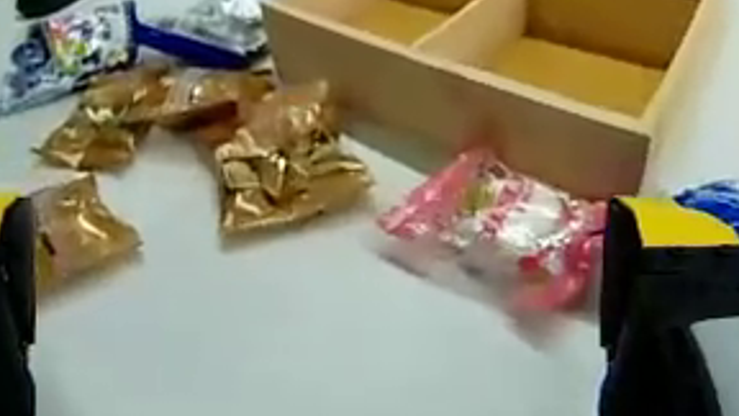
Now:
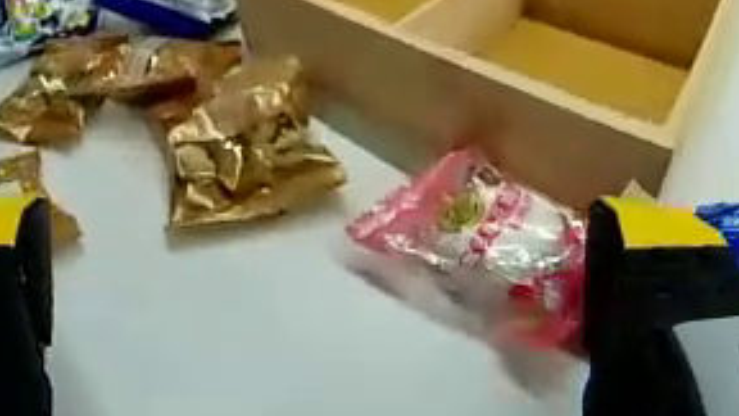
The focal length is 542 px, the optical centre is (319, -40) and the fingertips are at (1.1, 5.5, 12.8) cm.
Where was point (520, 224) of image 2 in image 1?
[525, 207]
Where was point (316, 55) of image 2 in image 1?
[342, 77]
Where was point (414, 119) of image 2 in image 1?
[430, 127]
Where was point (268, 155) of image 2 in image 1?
[305, 166]
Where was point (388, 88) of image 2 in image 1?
[407, 102]
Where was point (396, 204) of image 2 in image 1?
[419, 198]
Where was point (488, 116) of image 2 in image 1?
[495, 120]
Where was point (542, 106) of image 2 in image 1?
[541, 108]
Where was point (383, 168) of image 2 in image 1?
[405, 170]
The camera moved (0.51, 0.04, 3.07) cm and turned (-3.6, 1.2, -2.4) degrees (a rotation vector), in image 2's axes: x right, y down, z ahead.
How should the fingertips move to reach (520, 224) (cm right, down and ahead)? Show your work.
In image 1: (525, 207)
Lens distortion: large, but it has little effect on this depth
With the camera's turn undone = (525, 207) rotated by (3.6, -1.2, 2.4) degrees = (497, 173)
Shift in y = 173 - 224 = -51 px
Pixels from centre = 173 - (-40) = 213 px
Depth = (focal length * move down - pixels from centre * move ahead) / shift = (542 * 0.04 - 213 * 3.07) / (-51) = (21.68 - 653.91) / (-51) = -632.23 / (-51) = 12.4 cm
Right of the camera ≈ 5.3 cm
Down from the camera ≈ 7.0 cm
Offset = (right, down, depth) - fingertips = (5.3, 7.0, 12.4) - (1.1, 5.5, 12.8) = (4.2, 1.5, -0.4) cm
Between the fingers? maybe
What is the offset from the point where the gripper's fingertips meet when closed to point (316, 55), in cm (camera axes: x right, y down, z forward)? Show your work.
In image 1: (342, 77)
Lens distortion: too large to triangulate
Depth ≈ 22.4 cm
Right of the camera = (x - centre x) * depth / focal length = (316 - 319) * 22.4 / 542 = -0.1 cm
Down from the camera = (y - centre y) * depth / focal length = (55 - (-40)) * 22.4 / 542 = 3.9 cm
Offset = (right, down, depth) - fingertips = (-0.1, 3.9, 22.4) - (1.1, 5.5, 12.8) = (-1.2, -1.6, 9.6) cm
Between the fingers? no
